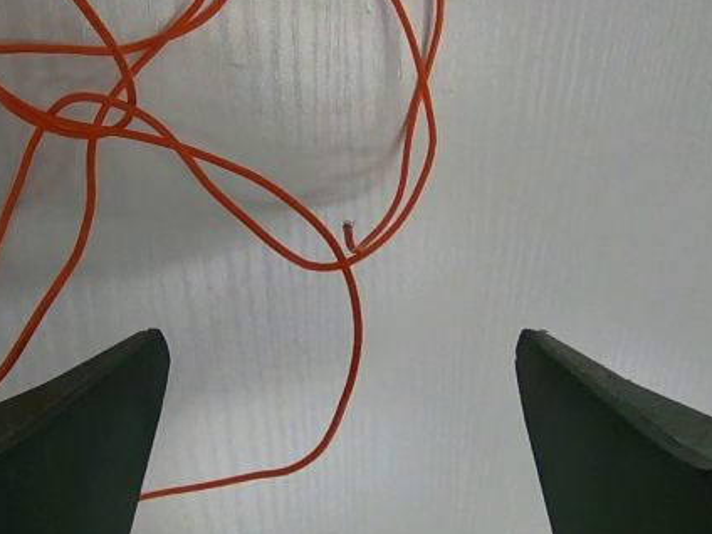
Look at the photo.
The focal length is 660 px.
Prompt: In this photo, does pixel <329, 338> lie less than 45 cm from the point the shot was taken from?
Response: Yes

Prompt: Tell me: pixel <571, 251> or pixel <84, 200>, which is nearer the camera?
Response: Pixel <84, 200>

Prompt: Find the depth of pixel <62, 395>.
Response: Approximately 10.2 cm

